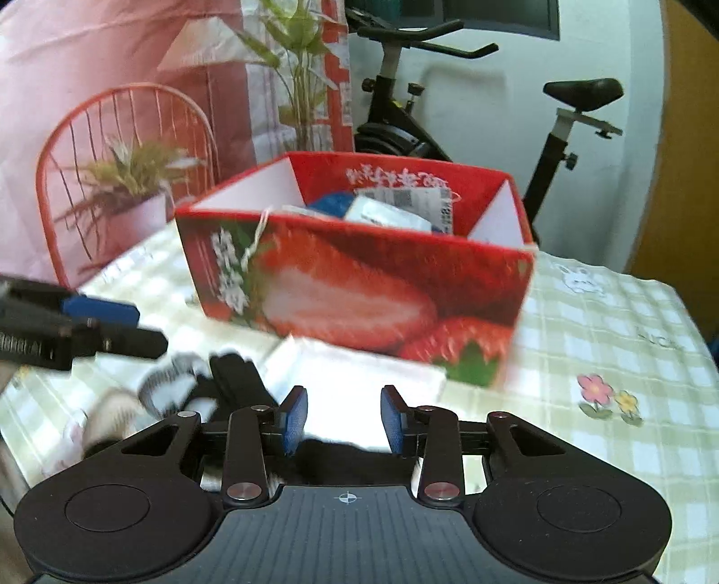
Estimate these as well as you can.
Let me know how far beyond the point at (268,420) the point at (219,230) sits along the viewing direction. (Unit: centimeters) I'd say 17.9 centimeters.
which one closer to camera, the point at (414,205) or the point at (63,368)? The point at (63,368) is closest.
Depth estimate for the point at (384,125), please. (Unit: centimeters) Approximately 101.4 centimeters.
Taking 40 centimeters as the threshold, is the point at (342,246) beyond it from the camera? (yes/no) no
